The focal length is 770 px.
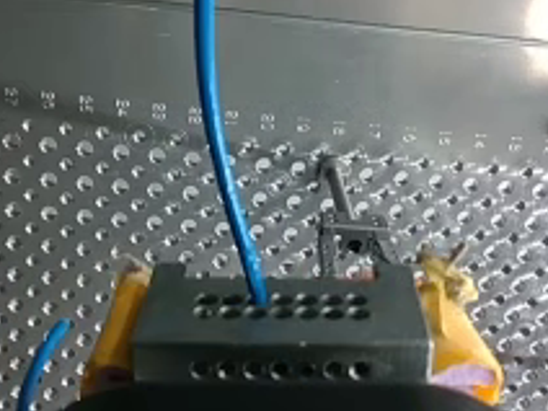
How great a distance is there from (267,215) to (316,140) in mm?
52

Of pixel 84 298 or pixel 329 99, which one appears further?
pixel 84 298

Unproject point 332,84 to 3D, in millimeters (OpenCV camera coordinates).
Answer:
(32, -66, 427)

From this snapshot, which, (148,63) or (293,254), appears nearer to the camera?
(148,63)

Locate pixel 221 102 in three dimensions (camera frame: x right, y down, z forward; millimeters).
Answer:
(-29, -57, 429)

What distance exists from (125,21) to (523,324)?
0.963 feet

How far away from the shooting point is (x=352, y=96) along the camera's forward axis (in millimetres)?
430

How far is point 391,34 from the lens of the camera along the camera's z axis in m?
0.419

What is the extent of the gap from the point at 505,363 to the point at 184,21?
0.282 meters

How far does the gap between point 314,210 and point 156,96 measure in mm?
110

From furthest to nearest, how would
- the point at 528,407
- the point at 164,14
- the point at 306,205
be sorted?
the point at 528,407
the point at 306,205
the point at 164,14

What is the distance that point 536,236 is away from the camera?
45.6 centimetres

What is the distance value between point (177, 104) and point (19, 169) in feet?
0.320

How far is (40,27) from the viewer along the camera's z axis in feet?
1.366

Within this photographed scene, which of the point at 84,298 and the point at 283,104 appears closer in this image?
the point at 283,104

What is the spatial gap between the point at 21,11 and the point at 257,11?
0.123 metres

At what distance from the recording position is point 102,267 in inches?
18.15

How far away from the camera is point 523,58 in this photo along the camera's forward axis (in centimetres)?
42.4

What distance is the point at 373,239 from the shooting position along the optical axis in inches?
12.83

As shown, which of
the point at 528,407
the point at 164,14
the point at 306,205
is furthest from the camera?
the point at 528,407

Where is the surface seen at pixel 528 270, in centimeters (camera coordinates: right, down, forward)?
(15.3, 3.9, 46.3)

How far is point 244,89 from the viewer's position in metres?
0.428

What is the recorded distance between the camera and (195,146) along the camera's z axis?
1.435 ft
